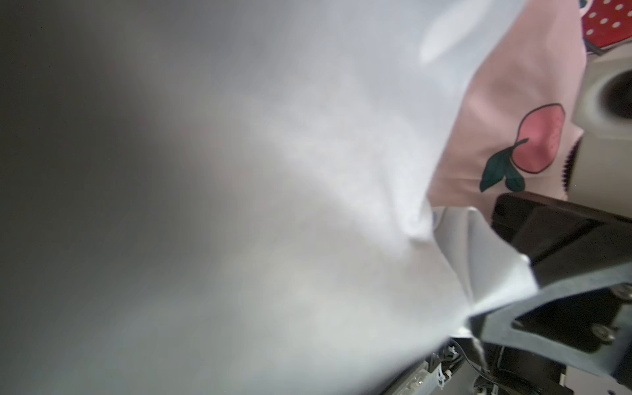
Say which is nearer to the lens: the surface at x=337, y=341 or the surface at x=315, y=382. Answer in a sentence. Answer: The closer one is the surface at x=315, y=382.
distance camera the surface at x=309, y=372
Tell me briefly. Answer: Estimated at 6.3 centimeters.
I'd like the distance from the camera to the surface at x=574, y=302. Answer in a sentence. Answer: It's about 11.0 centimeters away.
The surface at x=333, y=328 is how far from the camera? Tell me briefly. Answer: Depth: 12.7 centimeters.
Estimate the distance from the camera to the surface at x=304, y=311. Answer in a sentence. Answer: It's about 12.7 centimeters away.
